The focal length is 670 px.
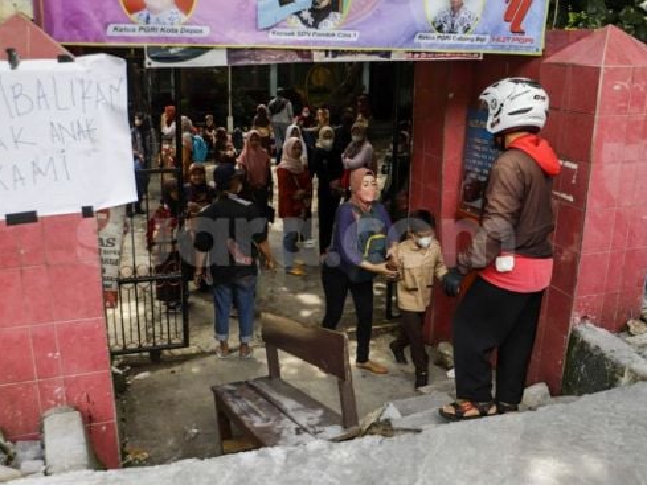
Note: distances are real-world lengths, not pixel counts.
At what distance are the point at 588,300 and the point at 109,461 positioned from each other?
318 cm

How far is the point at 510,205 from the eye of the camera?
3.54m

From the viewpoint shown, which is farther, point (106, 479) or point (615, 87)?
point (615, 87)

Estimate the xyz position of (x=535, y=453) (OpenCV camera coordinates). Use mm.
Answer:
(954, 955, 3047)

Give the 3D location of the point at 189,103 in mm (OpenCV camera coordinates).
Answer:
(-3860, -4011, 19074)

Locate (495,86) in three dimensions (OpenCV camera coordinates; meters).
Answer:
(0.96, -0.88, 3.78)

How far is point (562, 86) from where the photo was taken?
4.42 metres

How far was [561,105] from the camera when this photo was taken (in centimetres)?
444

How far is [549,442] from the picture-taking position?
3143 mm

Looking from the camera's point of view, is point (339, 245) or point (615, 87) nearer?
point (615, 87)

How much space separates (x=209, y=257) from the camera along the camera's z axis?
5896 millimetres

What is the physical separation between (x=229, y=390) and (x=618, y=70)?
3.20 m

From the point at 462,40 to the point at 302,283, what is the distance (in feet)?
13.7

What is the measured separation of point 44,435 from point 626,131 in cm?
384

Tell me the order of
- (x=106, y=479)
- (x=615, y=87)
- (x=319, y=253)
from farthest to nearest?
(x=319, y=253) > (x=615, y=87) > (x=106, y=479)

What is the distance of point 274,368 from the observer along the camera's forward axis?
4.65 m

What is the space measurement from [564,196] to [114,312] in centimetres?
433

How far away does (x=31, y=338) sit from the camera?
3.32m

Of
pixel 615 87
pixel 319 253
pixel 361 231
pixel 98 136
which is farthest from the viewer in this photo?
pixel 319 253

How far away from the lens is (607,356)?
4175 mm

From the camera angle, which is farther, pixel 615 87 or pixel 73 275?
pixel 615 87

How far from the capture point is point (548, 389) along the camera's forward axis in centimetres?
464

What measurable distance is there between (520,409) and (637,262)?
131cm
